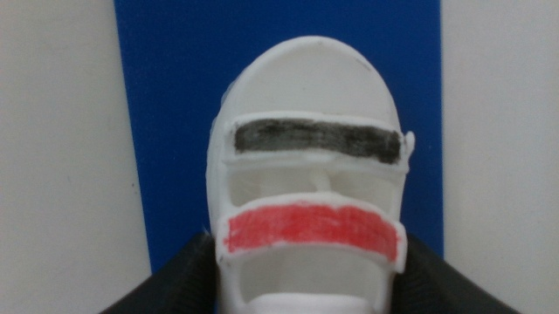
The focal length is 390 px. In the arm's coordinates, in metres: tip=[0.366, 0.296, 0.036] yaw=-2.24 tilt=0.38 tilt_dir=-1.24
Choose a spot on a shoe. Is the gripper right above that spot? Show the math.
Shoe: pixel (310, 184)
Going straight down, the gripper lands at: (298, 265)
Offset right in the picture: about -0.005 m, ignoring height (the point only appears right of the landing spot because of the viewpoint)
Offset up in the picture: about 0.027 m
Picture right, in the arm's axes = (cos(yaw), sin(yaw)) = (cos(-2.24), sin(-2.24)) = (-0.620, -0.784)
Picture up, in the arm's axes = (-sin(yaw), cos(yaw)) = (0.784, -0.620)
Move = offset right * picture right + offset up * picture up = -0.005 * (-0.620, -0.784) + 0.027 * (0.784, -0.620) = (0.024, -0.013) m
New position = tip + move = (0.366, 0.296) + (0.024, -0.013) = (0.390, 0.283) m
Length of the move = sqrt(0.024^2 + (-0.013)^2) = 0.027 m
Lined up (within 0.02 m)? 0.027 >= 0.02, so no
